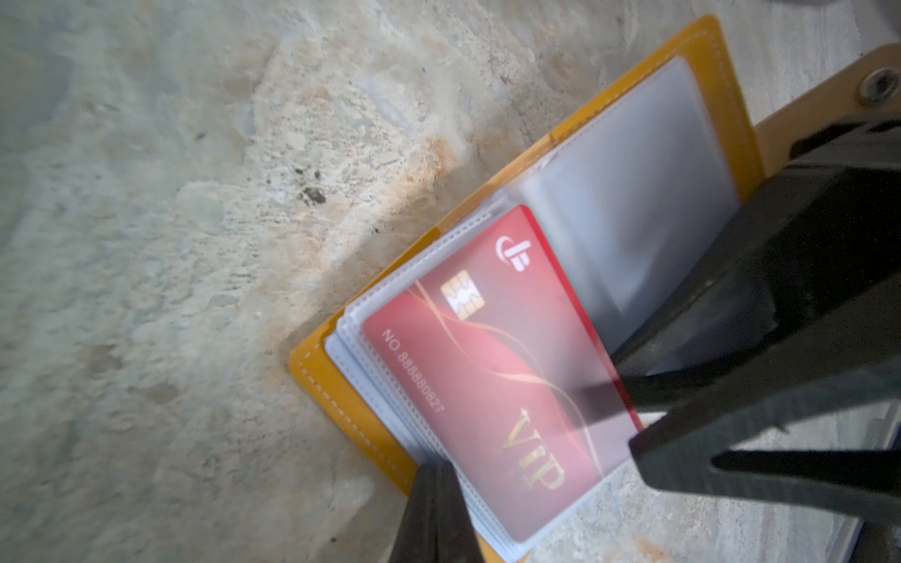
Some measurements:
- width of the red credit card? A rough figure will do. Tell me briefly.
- Maybe 54 millimetres.
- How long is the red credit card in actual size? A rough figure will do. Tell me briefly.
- Around 83 millimetres, longest side.
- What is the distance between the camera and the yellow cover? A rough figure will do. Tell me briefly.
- The camera is 95 millimetres from the yellow cover.
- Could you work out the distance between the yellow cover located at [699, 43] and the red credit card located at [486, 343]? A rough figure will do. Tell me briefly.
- approx 107 millimetres
